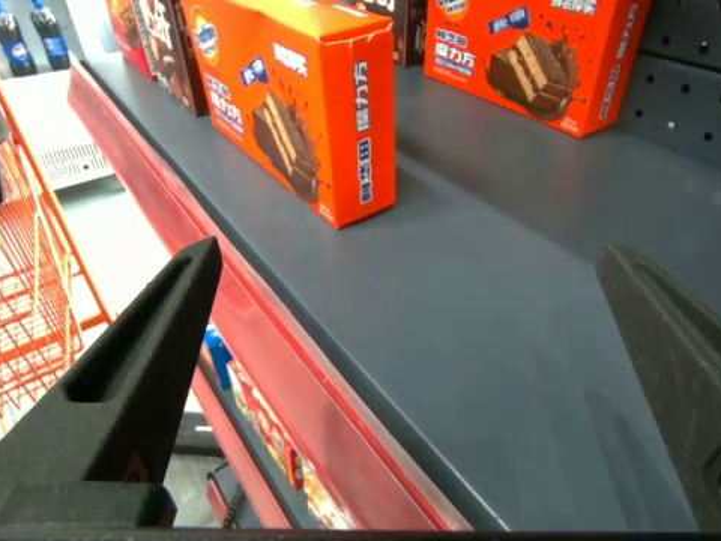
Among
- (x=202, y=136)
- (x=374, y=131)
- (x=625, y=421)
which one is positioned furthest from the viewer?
(x=202, y=136)

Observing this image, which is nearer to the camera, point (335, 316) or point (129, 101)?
point (335, 316)

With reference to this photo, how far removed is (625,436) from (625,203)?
16.7 centimetres

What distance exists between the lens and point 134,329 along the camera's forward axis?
0.296 feet

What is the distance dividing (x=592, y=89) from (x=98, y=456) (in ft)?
1.255

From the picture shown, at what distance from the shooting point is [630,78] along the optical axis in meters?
0.357

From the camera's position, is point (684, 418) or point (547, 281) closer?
point (684, 418)

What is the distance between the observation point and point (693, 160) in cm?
32.4

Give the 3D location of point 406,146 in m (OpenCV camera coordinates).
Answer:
(0.034, -0.091, 0.356)

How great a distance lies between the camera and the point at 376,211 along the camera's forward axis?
0.285 metres

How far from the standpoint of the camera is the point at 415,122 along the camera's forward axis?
39.1 cm

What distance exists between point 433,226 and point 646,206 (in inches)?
5.09

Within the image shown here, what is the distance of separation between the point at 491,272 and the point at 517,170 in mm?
114

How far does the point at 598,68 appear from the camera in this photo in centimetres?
34.1

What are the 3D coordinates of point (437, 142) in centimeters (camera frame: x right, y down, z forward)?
(5.8, -9.6, 36.3)

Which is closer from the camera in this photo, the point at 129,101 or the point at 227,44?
the point at 227,44

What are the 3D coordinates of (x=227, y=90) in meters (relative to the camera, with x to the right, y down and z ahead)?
(-0.090, -0.123, 0.337)

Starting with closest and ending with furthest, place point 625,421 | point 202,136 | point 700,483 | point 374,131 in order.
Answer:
point 700,483
point 625,421
point 374,131
point 202,136

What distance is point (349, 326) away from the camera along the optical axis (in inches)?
8.59

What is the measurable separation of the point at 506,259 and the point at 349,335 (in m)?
0.094

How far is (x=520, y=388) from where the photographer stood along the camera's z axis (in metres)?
0.187

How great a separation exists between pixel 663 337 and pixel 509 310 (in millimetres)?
130

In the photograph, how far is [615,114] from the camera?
14.64 inches
